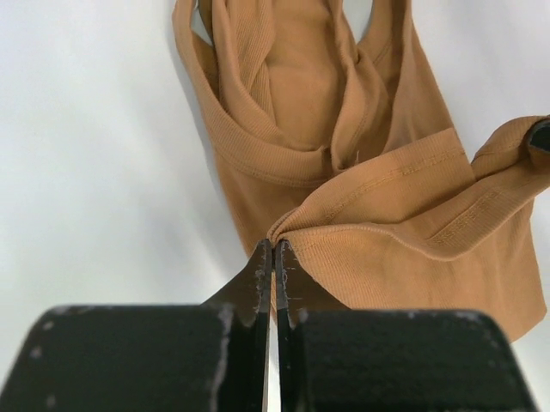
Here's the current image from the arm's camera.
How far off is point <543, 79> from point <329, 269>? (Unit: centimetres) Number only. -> 26.4
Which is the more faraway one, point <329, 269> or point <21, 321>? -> point <21, 321>
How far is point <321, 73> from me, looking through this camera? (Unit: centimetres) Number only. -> 23.2
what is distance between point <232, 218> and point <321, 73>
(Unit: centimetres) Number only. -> 11.7
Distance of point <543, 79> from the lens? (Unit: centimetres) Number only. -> 26.9
